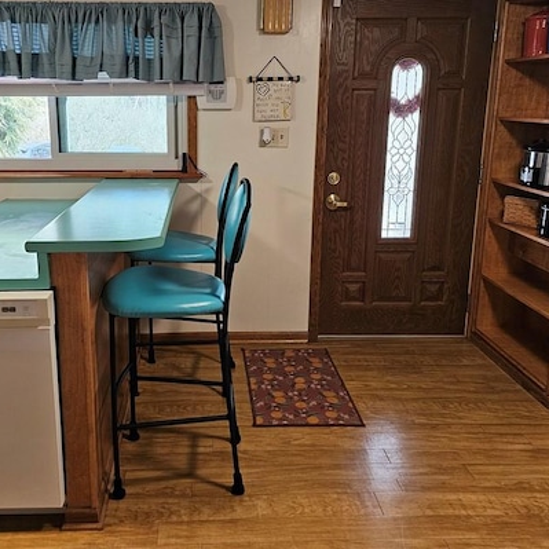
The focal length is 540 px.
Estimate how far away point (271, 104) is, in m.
3.05
